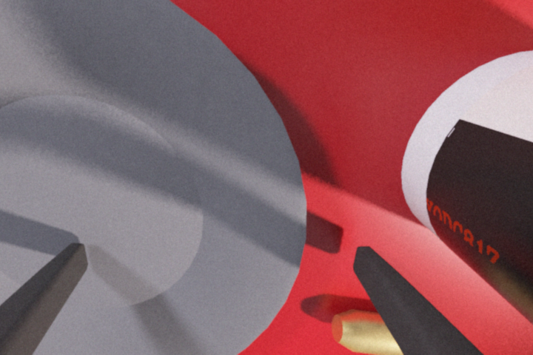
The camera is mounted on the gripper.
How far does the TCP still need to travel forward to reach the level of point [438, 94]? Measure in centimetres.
0.6 centimetres
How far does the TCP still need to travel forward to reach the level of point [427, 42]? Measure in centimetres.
0.6 centimetres
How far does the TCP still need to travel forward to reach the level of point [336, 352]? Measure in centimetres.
0.6 centimetres
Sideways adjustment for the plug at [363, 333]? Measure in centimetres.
right: 5.6 centimetres
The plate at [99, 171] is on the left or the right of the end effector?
left
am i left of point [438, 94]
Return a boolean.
true
